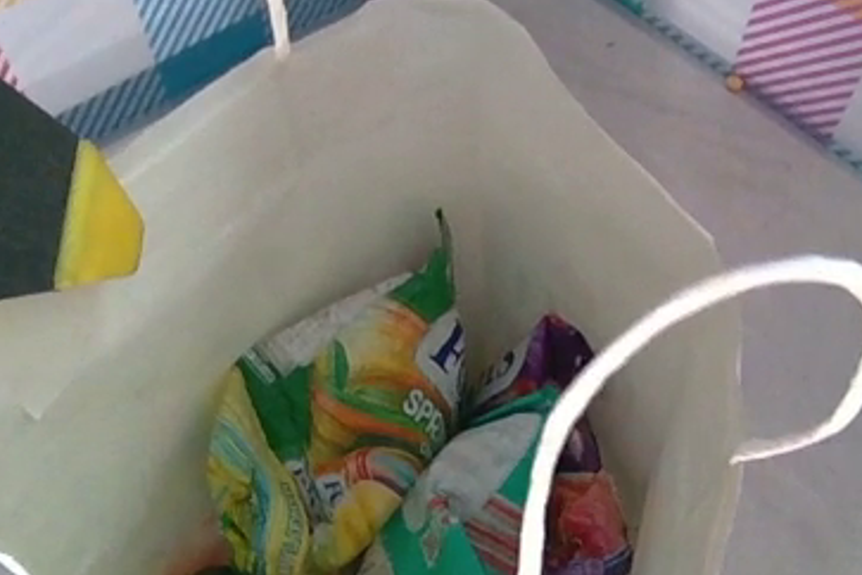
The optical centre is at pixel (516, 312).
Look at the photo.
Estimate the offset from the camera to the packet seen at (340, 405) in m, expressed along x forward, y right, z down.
0.344, -0.065, 0.034
